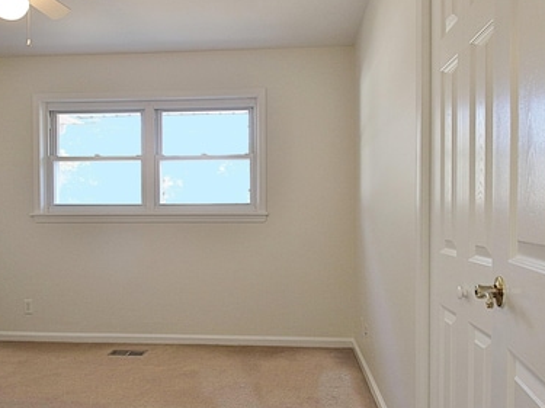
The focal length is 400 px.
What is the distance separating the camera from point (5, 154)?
12.0 feet

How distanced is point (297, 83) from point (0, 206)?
2958mm

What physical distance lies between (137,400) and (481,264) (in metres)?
2.23

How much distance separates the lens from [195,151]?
12.2 ft

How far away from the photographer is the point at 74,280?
143 inches

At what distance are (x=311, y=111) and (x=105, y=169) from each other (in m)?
1.98

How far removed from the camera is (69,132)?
377 centimetres

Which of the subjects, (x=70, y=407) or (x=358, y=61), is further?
(x=358, y=61)

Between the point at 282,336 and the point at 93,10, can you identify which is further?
the point at 282,336

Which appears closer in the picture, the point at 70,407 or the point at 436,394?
the point at 436,394

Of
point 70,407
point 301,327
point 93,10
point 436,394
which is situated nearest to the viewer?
point 436,394

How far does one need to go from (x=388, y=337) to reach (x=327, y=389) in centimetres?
75

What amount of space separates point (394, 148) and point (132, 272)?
8.61 ft

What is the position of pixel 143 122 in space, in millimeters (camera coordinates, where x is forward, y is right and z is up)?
(3692, -1197, 742)

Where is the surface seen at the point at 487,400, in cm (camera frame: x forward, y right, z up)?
(105, 56, -51)

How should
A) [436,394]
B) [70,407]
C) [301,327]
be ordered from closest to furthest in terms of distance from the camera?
[436,394], [70,407], [301,327]

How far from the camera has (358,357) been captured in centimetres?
319

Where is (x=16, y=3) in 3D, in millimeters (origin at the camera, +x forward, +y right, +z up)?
(1924, -1229, 957)

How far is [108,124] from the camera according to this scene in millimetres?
3763

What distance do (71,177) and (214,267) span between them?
5.31 feet

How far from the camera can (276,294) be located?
3.55 meters

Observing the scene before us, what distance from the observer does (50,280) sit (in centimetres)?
363

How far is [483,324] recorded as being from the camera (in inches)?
42.6
